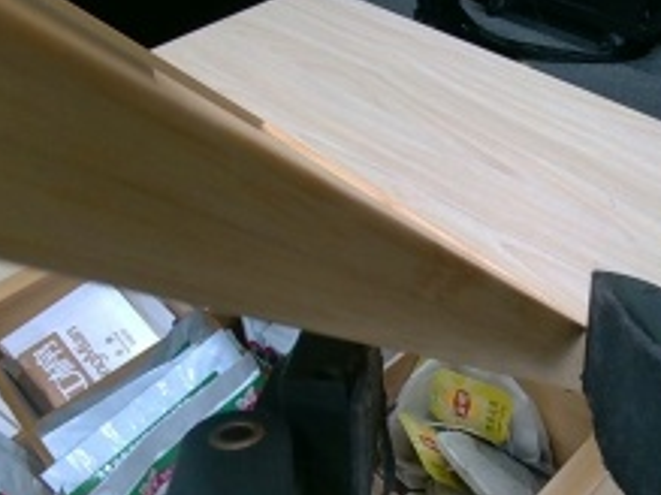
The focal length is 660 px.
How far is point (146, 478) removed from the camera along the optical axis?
20.8 centimetres

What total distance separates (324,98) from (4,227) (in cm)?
48.0

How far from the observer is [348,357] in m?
0.077

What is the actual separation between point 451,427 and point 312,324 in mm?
195

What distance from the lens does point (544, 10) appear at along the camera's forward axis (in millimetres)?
1724

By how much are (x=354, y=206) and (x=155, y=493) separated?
181mm

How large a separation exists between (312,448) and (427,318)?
0.76 inches

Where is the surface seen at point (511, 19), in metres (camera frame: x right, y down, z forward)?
(0.508, -0.638, 1.811)

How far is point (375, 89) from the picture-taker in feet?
1.676

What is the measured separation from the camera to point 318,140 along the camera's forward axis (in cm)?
46.9

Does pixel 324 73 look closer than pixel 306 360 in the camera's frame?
No

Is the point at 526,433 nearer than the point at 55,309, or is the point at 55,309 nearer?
the point at 526,433

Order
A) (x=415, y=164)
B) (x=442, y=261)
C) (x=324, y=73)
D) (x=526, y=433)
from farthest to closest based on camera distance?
1. (x=324, y=73)
2. (x=415, y=164)
3. (x=526, y=433)
4. (x=442, y=261)

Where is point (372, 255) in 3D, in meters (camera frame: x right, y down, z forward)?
(0.004, 0.001, 0.062)

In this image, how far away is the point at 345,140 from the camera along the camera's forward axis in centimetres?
46.4

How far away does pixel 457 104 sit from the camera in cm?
48.1

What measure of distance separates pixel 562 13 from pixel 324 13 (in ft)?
4.272

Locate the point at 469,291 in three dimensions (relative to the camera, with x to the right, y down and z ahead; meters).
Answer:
(0.016, 0.005, 0.076)

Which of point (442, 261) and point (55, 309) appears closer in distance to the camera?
point (442, 261)

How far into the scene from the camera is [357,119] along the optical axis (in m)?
0.483

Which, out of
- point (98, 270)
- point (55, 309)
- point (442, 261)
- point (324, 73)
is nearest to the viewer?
point (98, 270)

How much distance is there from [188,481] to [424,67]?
0.499 metres

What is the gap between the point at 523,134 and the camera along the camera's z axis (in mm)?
444
